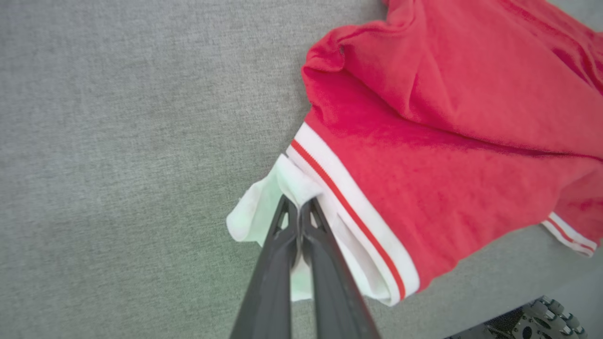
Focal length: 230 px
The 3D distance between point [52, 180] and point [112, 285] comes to 65 mm.
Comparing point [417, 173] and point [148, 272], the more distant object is point [417, 173].
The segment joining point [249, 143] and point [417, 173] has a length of 106 mm.
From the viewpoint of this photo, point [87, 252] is 119 mm away.
